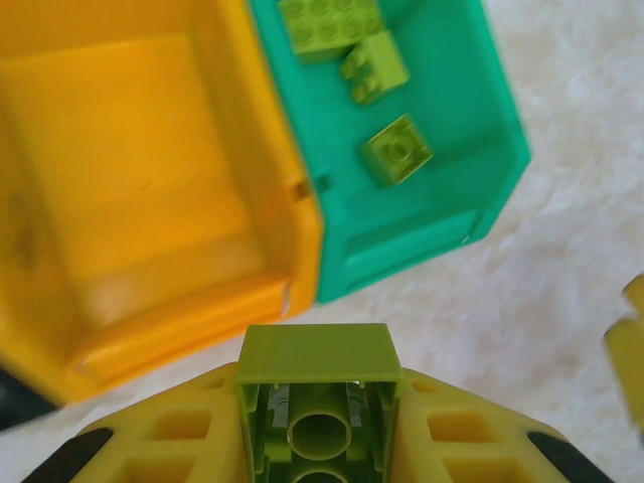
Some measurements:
The true width of the short lime brick at 396,151 is 0.036 meters.
The image puts the short lime brick at 396,151 at a depth of 0.242 meters.
